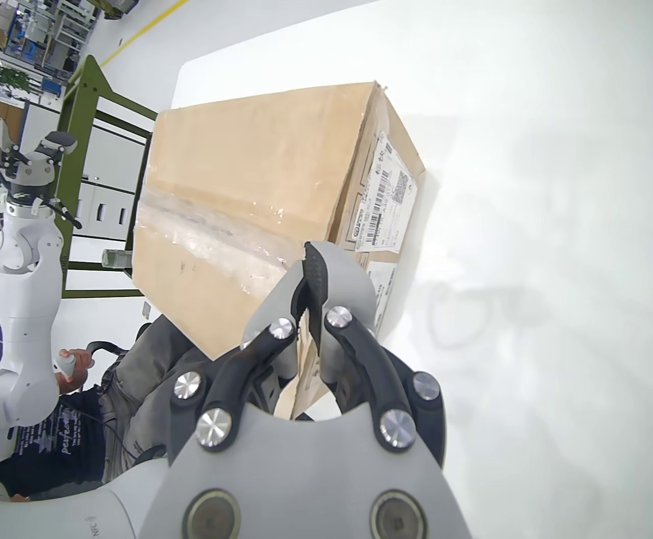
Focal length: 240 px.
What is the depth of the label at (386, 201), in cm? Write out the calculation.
Physical size ≈ 8.2 cm
Edges: (372, 251), (400, 158)
Apparent size = √((400 - 372)² + (251 - 158)²) = 97 px
Depth = focal length × physical size / apparent size = 240 × 8.2 / 97 = 20.3 cm
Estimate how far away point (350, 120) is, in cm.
15.4
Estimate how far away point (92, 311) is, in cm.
248.4
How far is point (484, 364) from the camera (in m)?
0.238
